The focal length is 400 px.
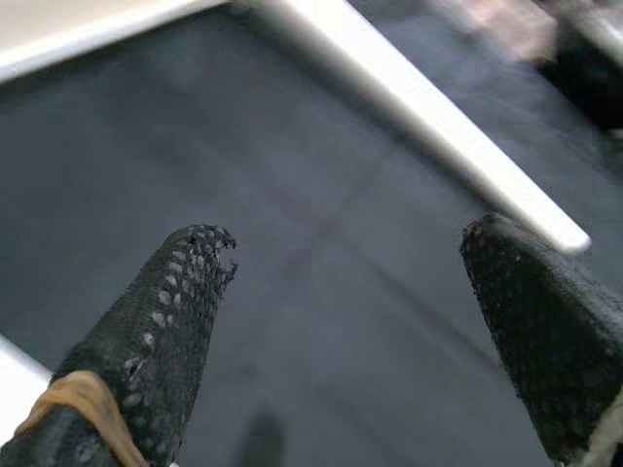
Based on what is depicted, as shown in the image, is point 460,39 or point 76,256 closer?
point 76,256

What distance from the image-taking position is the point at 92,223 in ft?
0.551

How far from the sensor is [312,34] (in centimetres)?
33.8

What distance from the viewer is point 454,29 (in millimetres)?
528

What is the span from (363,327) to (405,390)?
0.118 ft

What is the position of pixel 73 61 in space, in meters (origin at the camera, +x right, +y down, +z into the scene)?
(-0.127, -0.089, 0.209)

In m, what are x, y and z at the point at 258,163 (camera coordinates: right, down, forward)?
(-0.031, -0.038, 0.233)

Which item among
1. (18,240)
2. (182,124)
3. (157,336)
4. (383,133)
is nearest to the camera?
(157,336)

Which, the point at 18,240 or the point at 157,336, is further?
the point at 18,240

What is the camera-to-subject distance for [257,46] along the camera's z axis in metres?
0.297

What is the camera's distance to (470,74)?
0.466 meters

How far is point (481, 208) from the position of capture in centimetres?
31.3

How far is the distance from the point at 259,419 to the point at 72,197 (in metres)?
0.123

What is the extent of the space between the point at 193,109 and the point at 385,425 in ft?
0.647

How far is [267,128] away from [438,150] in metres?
0.155

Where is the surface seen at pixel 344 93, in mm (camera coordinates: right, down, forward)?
(26, -108, 315)

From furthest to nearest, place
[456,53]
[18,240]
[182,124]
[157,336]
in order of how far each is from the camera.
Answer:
[456,53]
[182,124]
[18,240]
[157,336]

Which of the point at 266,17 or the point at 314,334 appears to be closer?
the point at 314,334

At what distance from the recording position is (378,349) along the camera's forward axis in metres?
0.200

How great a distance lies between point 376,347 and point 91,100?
193 millimetres

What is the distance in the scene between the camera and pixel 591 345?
0.060m

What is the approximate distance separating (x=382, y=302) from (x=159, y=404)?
168mm

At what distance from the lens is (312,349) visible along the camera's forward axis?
184mm
